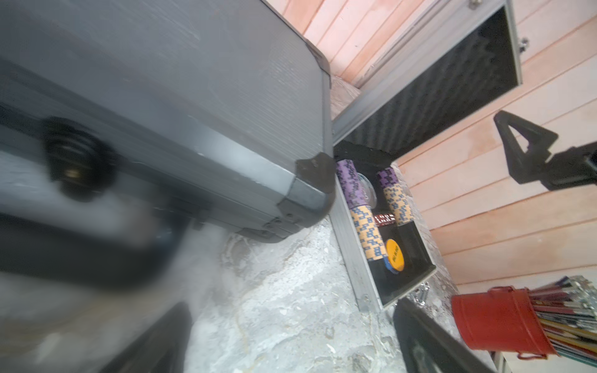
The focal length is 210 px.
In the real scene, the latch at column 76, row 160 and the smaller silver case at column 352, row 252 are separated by 26 cm, point to point.
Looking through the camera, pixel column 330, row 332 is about 22 cm away.
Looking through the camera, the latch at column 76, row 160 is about 11 cm away.
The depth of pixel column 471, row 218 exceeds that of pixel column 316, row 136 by 33 cm.
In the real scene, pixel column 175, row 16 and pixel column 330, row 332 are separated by 28 cm, point to point.
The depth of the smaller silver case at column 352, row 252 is 27 cm.
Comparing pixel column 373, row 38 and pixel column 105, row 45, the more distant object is pixel column 373, row 38.
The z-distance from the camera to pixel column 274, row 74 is 17 cm.
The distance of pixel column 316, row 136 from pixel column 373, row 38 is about 50 cm.
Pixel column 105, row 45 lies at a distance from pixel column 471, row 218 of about 66 cm.
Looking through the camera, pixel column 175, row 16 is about 13 cm away.
